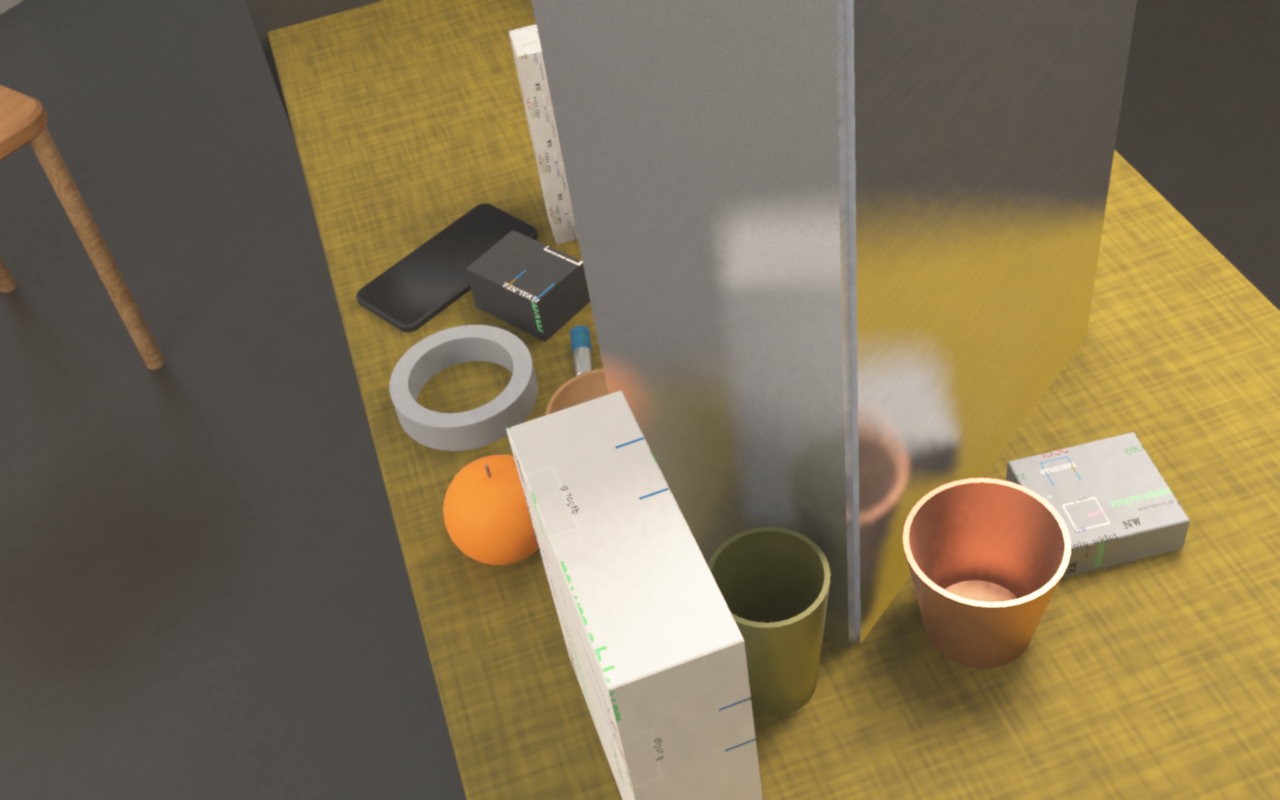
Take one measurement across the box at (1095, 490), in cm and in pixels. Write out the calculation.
Physical span ≈ 7.9 cm
Endpoints: (1084, 444), (1113, 565)
Span in pixels = √((1113 - 1084)² + (565 - 444)²) = 124 px
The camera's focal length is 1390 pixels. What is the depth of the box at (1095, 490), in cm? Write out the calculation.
Distance = focal length · physical span / span in pixels = 1390 · 7.9 / 124 = 88.6 cm
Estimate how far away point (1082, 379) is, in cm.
94.3
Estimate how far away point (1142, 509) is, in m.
0.827
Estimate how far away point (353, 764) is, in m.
1.603
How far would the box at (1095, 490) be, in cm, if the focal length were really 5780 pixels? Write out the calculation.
Distance = focal length · physical span / span in pixels = 5780 · 7.9 / 124 = 368.2 cm
